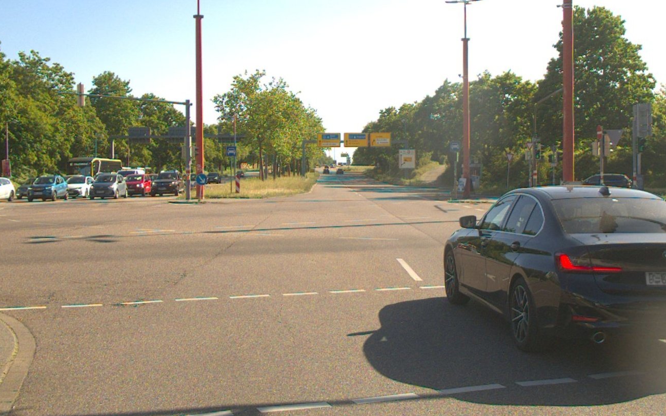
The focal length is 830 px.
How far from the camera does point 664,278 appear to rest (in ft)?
21.2

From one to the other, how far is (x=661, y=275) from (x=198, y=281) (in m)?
7.28

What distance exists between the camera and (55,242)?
18.6 m

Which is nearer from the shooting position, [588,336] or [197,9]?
[588,336]

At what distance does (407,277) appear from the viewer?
12.7 metres

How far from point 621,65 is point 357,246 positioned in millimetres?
52378

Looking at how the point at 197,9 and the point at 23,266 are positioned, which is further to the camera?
the point at 197,9

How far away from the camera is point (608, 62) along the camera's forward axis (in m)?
63.3

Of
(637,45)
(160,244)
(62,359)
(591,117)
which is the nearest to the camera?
(62,359)

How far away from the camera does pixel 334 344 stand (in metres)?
7.93

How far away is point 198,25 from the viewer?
47414 mm

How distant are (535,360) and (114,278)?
7.20 metres

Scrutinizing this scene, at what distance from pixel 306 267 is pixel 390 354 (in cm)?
663

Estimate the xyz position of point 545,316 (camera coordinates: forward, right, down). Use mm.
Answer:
(7001, 1779, 868)

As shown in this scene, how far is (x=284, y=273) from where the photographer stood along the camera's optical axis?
13.1 m

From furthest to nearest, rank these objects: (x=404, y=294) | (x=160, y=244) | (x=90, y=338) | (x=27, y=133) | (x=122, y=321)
(x=27, y=133)
(x=160, y=244)
(x=404, y=294)
(x=122, y=321)
(x=90, y=338)

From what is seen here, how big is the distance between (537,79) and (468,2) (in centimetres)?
2125

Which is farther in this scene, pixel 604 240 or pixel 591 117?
pixel 591 117

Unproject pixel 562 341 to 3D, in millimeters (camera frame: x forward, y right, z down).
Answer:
(6694, 1833, 1017)

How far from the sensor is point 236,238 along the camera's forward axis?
1960cm

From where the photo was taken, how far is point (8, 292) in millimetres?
11087

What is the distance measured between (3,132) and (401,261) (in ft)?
217

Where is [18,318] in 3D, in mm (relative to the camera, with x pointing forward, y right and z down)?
(9087, -3444, 1155)
